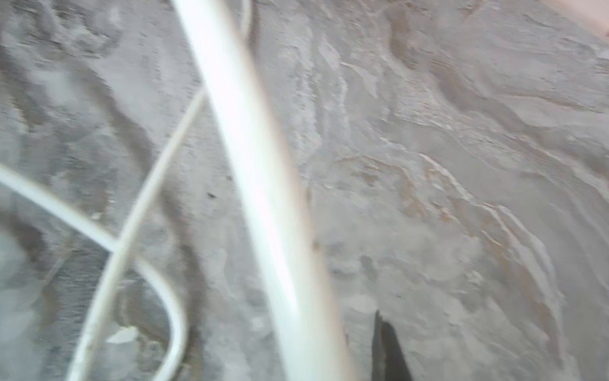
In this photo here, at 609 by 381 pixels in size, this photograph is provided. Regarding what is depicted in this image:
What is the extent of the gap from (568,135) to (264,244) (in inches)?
10.64

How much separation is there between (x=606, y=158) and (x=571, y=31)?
113 mm

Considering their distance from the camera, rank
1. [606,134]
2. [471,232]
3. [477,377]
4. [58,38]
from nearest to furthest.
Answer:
[477,377], [471,232], [606,134], [58,38]

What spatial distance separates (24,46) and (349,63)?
0.22m

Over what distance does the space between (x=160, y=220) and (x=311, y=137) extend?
9.6 centimetres

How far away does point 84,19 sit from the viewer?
0.986ft

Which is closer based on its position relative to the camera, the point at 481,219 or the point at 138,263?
the point at 138,263

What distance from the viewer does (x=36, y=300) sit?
228mm

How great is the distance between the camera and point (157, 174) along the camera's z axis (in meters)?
0.22

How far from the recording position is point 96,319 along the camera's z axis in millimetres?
187

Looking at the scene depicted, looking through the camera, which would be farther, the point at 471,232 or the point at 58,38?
the point at 58,38

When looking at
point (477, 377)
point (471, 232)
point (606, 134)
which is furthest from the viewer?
point (606, 134)

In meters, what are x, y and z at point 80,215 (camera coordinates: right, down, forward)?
(-0.100, 0.008, 0.204)

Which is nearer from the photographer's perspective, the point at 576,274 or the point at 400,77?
the point at 576,274

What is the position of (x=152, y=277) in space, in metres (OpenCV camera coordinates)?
(-0.068, 0.035, 0.206)

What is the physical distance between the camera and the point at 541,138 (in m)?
0.25

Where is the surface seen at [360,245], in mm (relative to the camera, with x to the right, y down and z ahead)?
(33, 27, 229)

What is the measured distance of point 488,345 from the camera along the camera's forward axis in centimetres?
20.7

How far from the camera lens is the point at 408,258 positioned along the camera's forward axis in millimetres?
225

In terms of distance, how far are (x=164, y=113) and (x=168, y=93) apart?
0.048ft

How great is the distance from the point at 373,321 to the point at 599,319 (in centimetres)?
12.5

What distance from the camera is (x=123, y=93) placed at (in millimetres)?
274

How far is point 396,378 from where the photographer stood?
0.08m
